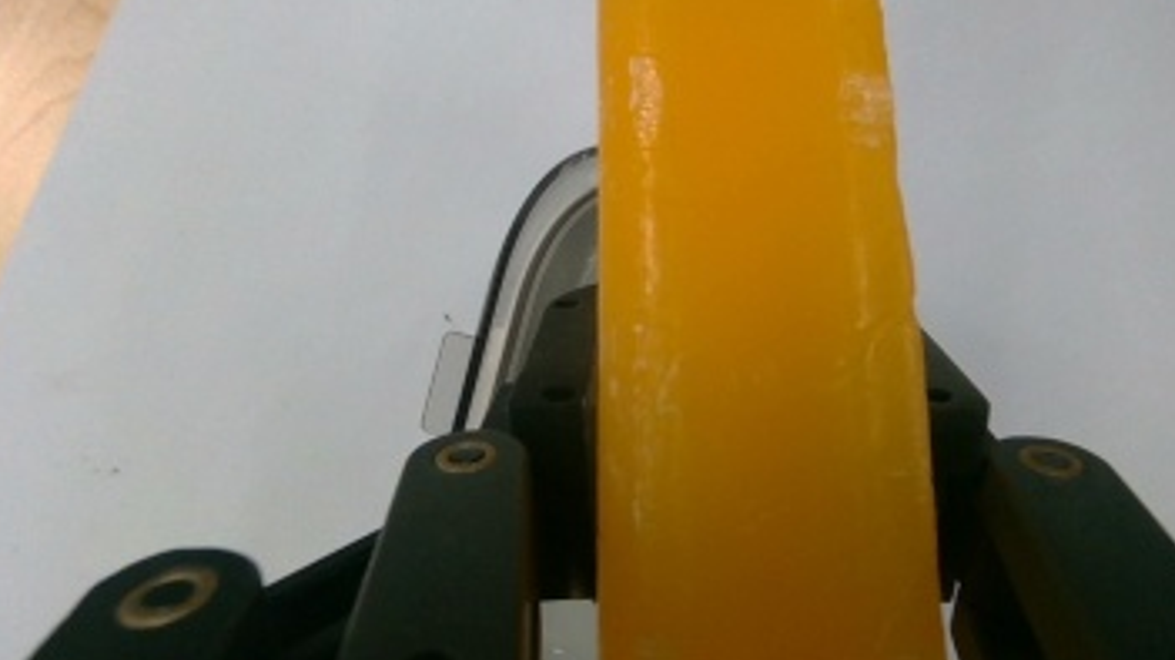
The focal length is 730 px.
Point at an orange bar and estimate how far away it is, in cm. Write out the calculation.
Position in the image: (774, 654)
Endpoints: (600, 365), (922, 365)
Span in the image = 922 - 600 = 322 px
Real span ≈ 3.3 cm
Distance = focal length · real span / span in the image = 730 · 3.3 / 322 = 7.5 cm
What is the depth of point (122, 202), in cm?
21.7
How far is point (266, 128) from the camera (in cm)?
22.1
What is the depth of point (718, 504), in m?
0.071
